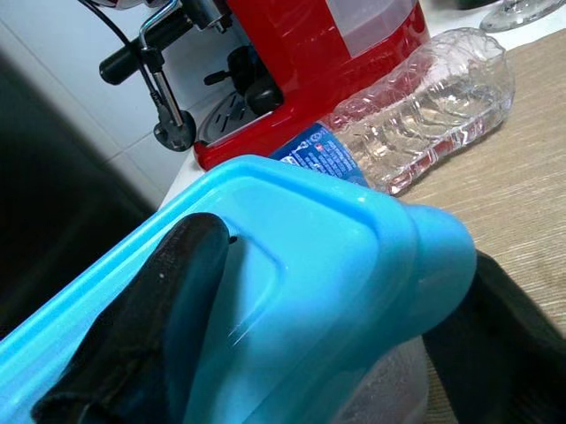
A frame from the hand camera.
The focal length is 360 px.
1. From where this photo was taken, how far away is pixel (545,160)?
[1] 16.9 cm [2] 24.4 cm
1
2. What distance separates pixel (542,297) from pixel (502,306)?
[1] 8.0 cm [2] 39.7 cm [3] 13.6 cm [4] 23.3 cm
1
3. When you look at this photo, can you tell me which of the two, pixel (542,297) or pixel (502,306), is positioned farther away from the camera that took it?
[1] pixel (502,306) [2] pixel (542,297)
2
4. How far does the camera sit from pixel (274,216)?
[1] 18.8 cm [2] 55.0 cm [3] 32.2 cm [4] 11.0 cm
4
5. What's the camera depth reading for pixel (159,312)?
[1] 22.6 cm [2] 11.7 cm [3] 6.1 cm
3
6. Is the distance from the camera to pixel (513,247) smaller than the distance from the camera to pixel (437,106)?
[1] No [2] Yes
2
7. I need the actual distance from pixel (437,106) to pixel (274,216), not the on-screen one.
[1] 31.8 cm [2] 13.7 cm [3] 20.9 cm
2
